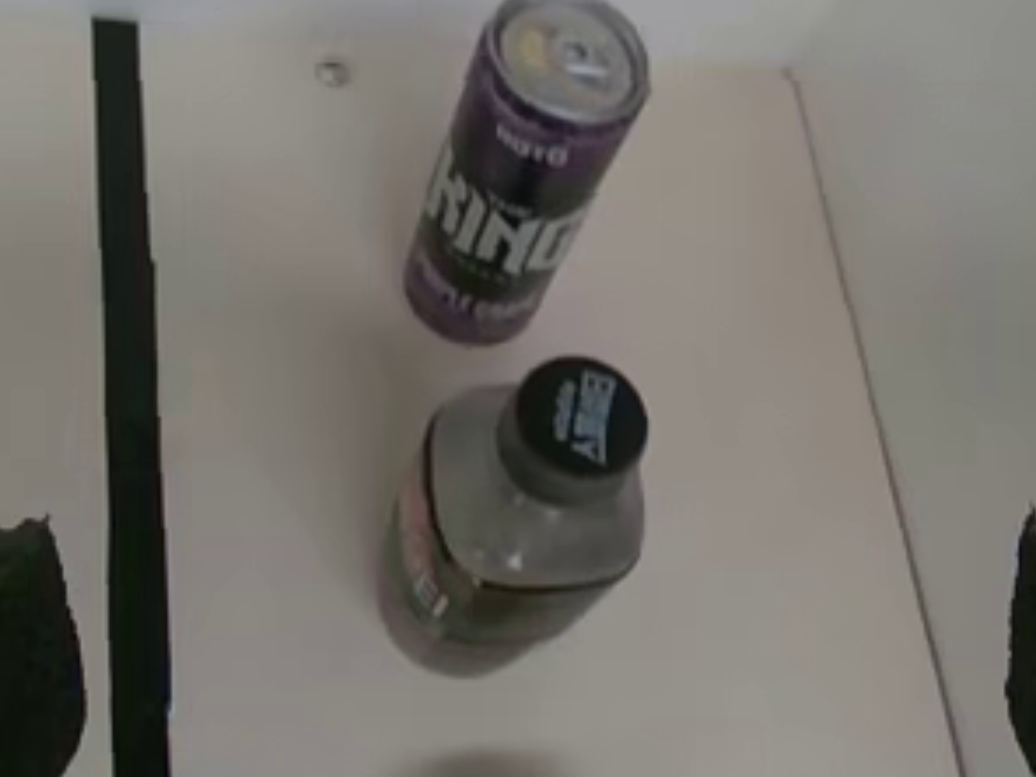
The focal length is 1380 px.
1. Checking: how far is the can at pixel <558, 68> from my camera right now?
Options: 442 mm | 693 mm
442 mm
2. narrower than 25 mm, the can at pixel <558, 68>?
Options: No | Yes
No
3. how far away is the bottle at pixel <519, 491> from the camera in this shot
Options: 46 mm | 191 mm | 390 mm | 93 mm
390 mm
